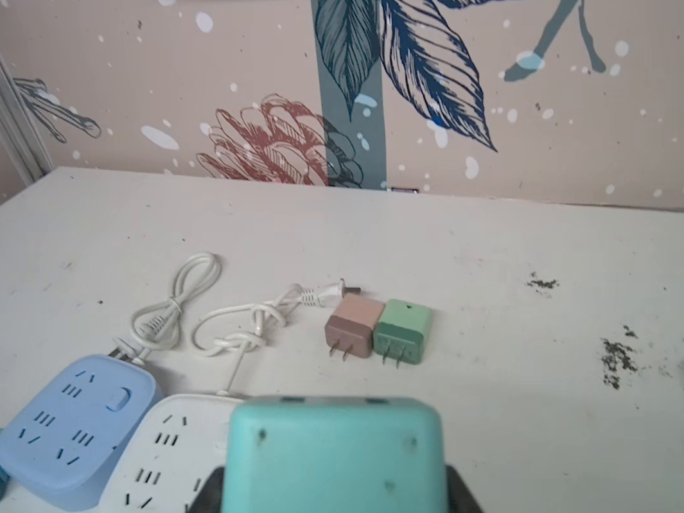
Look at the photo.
Does the surface at (x=39, y=345) lie farther from the camera than the surface at (x=405, y=377)? Reply YES or NO. Answer: YES.
The surface at (x=44, y=191) or the surface at (x=584, y=134): which one is nearer the camera? Answer: The surface at (x=584, y=134).
Q: distance between the surface at (x=405, y=377) and the surface at (x=584, y=134)? (in centimeters) Answer: 35.5 centimeters.
What distance separates the surface at (x=359, y=268) from the camera? (in centimeters) Answer: 47.1 centimeters.
For this photo, is the surface at (x=119, y=40) or the surface at (x=37, y=383) closer to the camera? Answer: The surface at (x=37, y=383).
